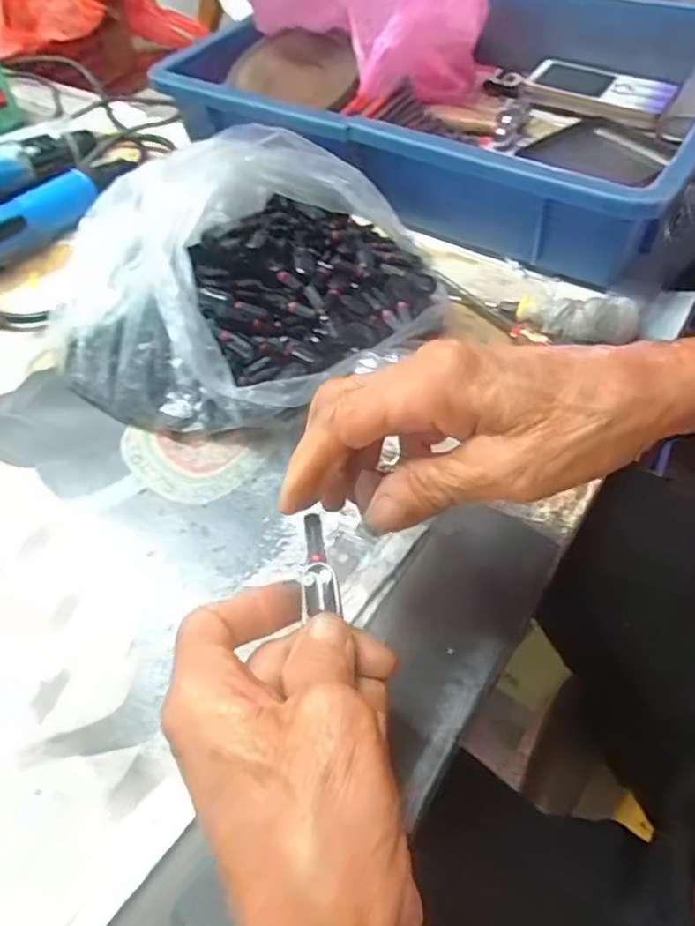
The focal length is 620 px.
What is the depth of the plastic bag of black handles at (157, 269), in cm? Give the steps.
Edges: (74, 251), (419, 251)
Physical size ~ 21.7 cm
Apparent size = 419 - 74 = 345 px
Depth = focal length * physical size / apparent size = 620 * 21.7 / 345 = 39.0 cm
